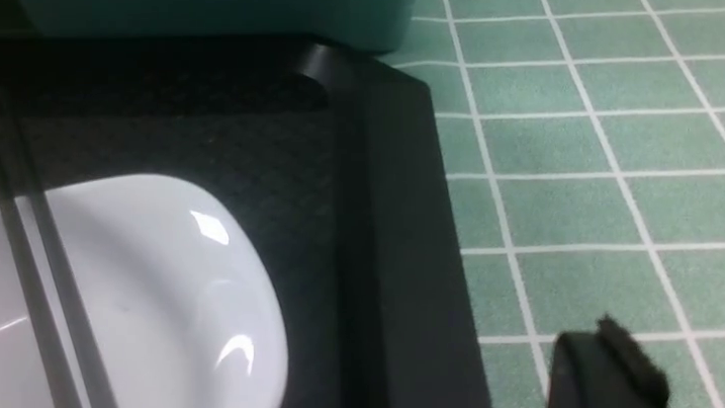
If I'm looking through this camera, how far away is the point at 308,67? Report lengths in inches. 14.8 inches.
Depth reading at the point at 157,199? Report lengths in inches. 11.4 inches.
Estimate depth: the point at 349,29. Report lengths in inches. 15.5 inches.
Which is the closer of the two, the point at 584,17 or the point at 533,147? The point at 533,147.
